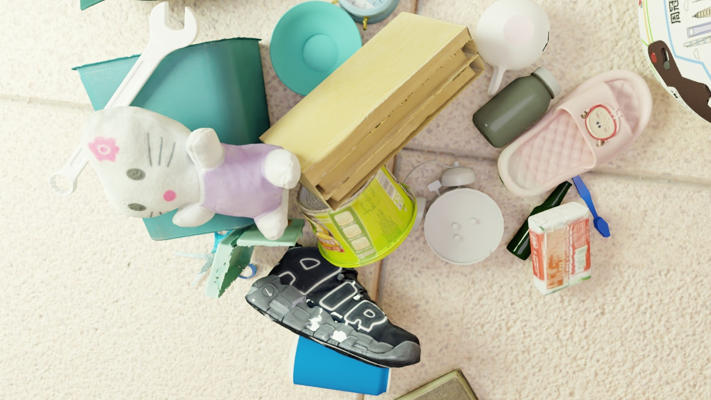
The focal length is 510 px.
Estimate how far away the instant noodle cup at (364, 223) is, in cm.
65.7
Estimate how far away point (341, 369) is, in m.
0.708
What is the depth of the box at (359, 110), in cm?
61.4
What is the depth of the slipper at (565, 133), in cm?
66.7
